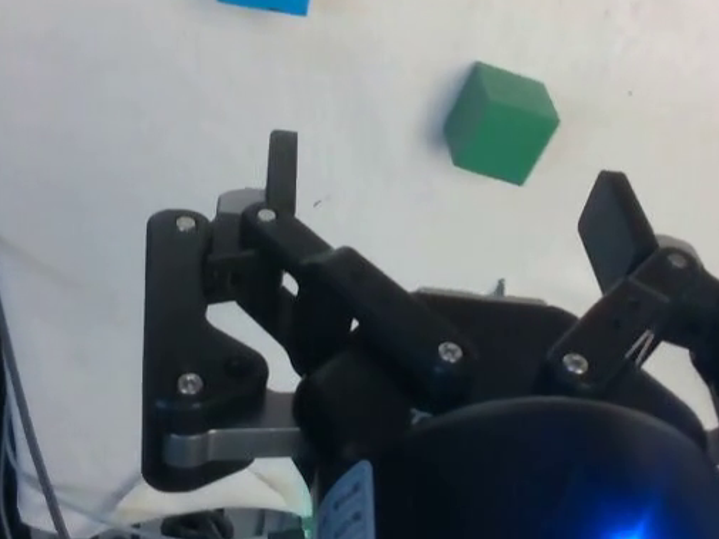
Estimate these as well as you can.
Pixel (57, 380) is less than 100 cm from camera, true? yes
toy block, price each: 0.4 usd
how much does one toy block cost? one toy block costs 0.4 usd.
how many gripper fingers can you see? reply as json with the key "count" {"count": 2}
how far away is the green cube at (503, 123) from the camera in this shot About 52.3 cm from the camera.
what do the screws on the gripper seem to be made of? shiny metal
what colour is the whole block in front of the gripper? the block is green.
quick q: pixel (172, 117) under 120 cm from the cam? yes
